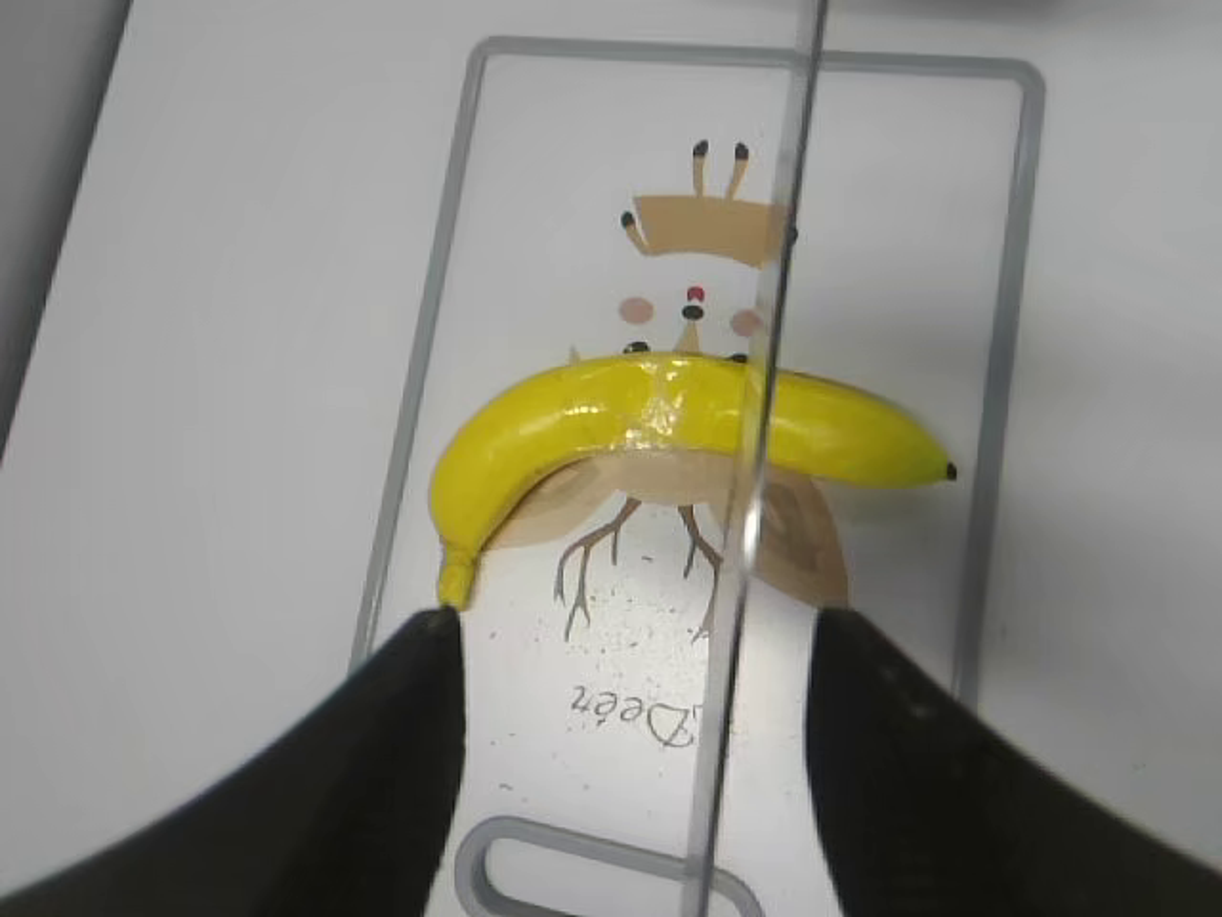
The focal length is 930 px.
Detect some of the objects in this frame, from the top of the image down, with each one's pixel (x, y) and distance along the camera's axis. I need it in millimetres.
white cutting board: [892, 291], 341 mm
yellow banana: [548, 421], 322 mm

